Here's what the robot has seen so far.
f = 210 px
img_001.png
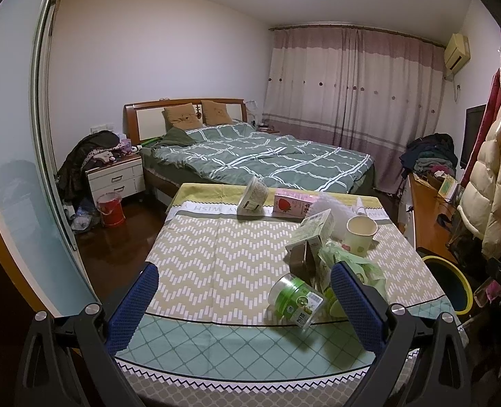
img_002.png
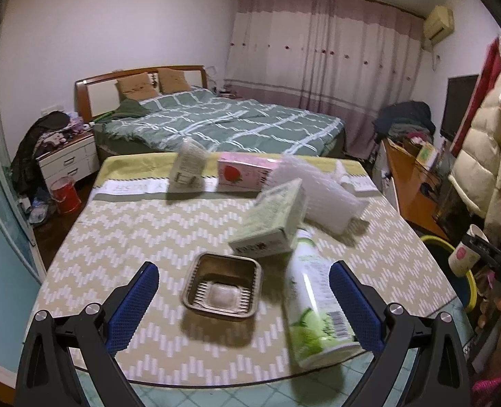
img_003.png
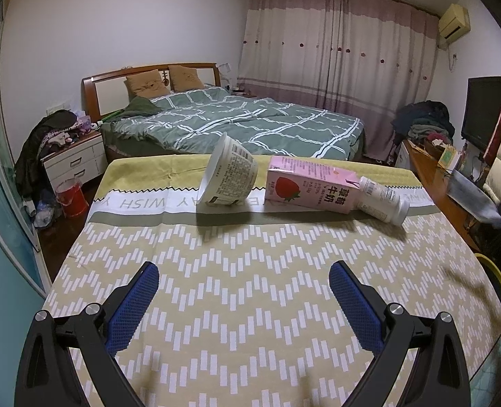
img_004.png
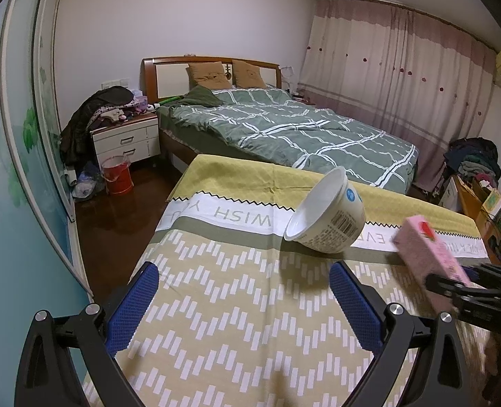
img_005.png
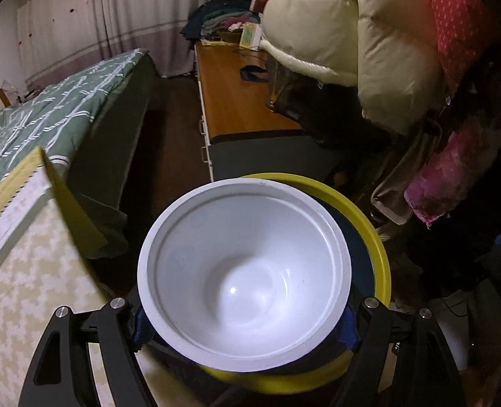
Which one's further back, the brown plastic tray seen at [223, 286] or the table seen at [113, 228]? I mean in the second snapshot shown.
the table
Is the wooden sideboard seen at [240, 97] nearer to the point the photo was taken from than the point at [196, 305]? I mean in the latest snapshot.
no
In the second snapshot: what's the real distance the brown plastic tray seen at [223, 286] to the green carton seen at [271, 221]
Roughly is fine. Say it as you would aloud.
nine centimetres
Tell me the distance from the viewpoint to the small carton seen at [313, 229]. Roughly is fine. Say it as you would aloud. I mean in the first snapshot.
thirty-eight centimetres
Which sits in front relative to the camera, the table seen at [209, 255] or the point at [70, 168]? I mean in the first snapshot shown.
the table seen at [209, 255]
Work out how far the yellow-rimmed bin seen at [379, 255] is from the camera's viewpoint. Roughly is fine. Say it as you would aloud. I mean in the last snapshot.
twenty centimetres
